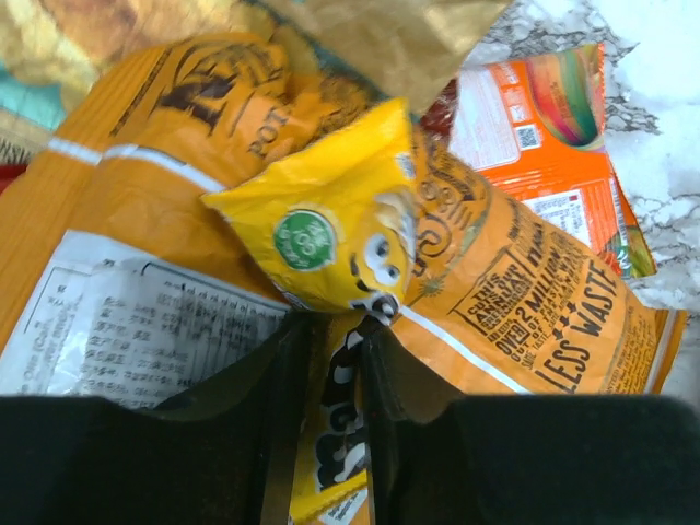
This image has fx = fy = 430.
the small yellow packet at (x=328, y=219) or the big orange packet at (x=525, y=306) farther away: The big orange packet.
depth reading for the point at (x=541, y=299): 6.3 inches.
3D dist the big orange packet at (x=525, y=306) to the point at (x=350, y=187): 3.3 inches.
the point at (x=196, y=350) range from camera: 4.5 inches.
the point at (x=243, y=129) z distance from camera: 4.7 inches.
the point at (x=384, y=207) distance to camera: 4.6 inches.
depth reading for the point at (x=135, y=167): 4.1 inches.
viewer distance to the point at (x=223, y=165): 4.5 inches.
